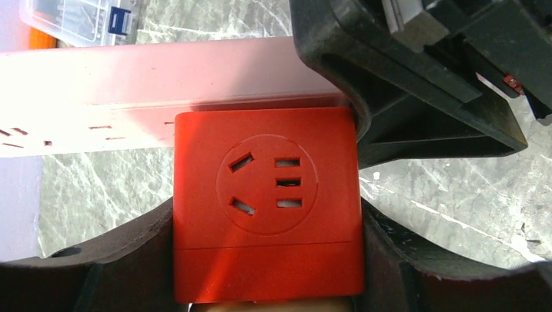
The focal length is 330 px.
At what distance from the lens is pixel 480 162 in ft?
0.865

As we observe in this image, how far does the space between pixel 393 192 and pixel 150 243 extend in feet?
0.832

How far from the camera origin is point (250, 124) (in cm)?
10.5

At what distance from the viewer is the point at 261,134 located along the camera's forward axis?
0.104 metres

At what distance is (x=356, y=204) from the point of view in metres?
0.102

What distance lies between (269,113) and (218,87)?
1.8cm

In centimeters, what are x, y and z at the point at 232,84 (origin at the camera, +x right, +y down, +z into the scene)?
(-1.4, -2.3, 10.6)

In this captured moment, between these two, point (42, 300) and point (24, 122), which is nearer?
point (42, 300)

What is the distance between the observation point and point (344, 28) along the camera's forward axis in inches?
2.43

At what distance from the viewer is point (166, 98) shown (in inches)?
4.19

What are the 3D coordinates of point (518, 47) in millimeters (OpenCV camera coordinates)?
(47, -21, 62)

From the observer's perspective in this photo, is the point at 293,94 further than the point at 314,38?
Yes

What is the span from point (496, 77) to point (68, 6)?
422 mm

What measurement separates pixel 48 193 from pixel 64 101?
50.3 centimetres

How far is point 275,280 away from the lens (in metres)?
0.098

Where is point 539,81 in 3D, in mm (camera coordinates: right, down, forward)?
(61, -17, 73)

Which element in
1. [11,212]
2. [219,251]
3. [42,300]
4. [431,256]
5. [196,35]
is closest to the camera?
[42,300]

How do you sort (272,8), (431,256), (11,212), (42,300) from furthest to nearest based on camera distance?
1. (11,212)
2. (272,8)
3. (431,256)
4. (42,300)

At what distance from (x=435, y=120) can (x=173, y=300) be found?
10.2 centimetres

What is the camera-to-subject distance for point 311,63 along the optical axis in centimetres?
7.2

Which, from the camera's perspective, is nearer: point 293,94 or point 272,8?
point 293,94

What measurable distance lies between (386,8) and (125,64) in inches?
3.33

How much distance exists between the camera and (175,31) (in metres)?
0.360
